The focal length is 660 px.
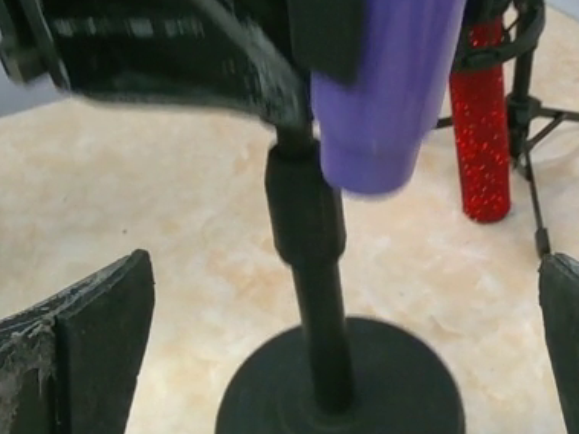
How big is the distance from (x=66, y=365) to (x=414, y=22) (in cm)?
8.5

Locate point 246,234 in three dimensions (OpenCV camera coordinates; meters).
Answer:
(-0.033, 0.013, 0.542)

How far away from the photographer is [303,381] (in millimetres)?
297

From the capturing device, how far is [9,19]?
0.195 m

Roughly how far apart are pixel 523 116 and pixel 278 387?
1.061 ft

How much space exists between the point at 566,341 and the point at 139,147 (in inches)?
22.31

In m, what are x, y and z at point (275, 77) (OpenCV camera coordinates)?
(-0.003, -0.035, 0.167)

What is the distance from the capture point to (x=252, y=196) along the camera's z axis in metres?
0.576

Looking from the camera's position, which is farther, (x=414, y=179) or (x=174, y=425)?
(x=414, y=179)

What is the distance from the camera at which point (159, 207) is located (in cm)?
57.9

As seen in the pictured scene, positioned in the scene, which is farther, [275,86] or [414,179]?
[414,179]

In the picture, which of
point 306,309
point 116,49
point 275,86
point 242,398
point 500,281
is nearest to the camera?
point 275,86

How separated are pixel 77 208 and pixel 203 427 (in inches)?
10.08

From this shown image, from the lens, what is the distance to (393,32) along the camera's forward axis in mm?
124

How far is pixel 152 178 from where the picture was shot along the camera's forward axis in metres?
0.612

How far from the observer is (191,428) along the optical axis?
41.8 centimetres

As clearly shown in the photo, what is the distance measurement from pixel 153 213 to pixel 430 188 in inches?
9.26

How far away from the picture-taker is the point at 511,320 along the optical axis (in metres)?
0.444

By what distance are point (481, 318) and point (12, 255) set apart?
1.211ft

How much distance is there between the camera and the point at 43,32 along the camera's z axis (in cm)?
19.1

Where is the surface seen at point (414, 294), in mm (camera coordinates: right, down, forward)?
(91, 55, 472)

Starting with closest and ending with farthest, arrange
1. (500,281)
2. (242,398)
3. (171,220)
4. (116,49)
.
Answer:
(116,49) < (242,398) < (500,281) < (171,220)

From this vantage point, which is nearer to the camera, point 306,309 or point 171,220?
point 306,309
